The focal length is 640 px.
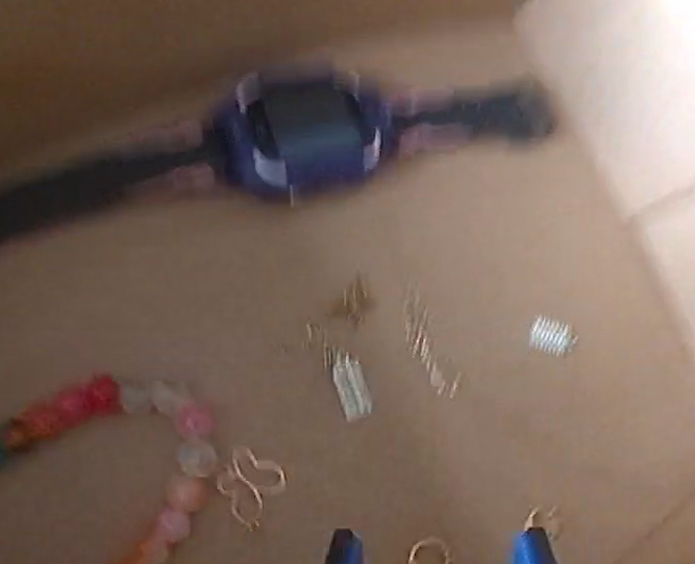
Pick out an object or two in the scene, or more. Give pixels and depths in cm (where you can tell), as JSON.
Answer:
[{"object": "purple watch", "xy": [291, 136], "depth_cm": 19.0}, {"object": "silver clip", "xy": [550, 336], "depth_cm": 21.3}, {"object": "gold ring", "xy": [429, 559]}, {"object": "cardboard box", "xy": [11, 9], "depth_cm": 12.5}, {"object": "multicoloured bead bracelet", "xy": [53, 519]}]

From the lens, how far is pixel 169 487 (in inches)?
6.33

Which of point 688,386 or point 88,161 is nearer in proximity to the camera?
point 88,161

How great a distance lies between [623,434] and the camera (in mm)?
210

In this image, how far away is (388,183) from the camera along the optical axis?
0.211 m

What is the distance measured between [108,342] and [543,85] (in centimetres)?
19.0

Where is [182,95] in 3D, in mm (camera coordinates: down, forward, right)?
(-61, 197, -54)

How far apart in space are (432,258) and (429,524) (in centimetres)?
8.5

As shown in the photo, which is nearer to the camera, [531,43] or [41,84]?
[41,84]

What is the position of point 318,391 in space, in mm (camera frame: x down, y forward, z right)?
(32, 183, -9)

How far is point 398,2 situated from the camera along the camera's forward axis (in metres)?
0.211

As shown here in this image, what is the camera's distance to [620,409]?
0.213 meters

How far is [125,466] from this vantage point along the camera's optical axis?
0.161m

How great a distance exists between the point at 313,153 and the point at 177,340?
0.068 m

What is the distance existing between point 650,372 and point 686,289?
3.9 cm

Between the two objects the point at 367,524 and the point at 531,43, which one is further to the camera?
the point at 531,43

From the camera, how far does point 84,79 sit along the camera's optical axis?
0.165m

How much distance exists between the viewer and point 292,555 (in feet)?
0.545
